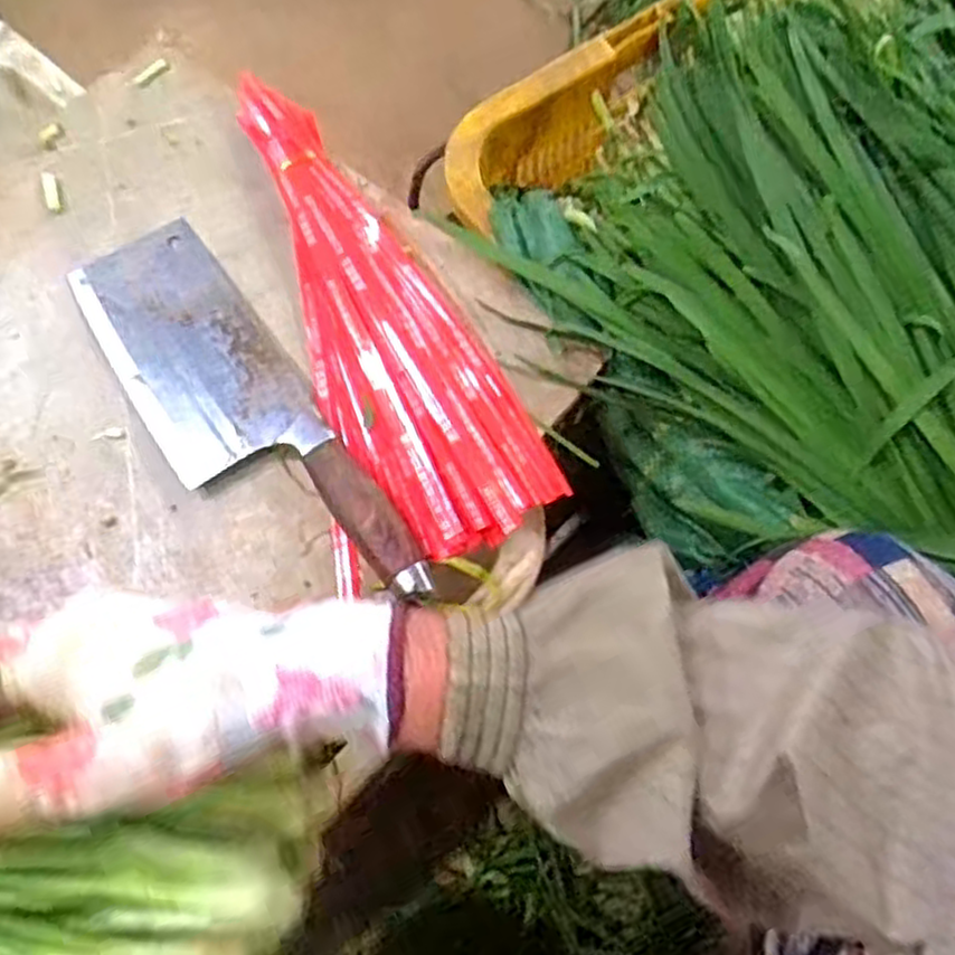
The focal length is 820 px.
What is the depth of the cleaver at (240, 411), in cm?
47.4
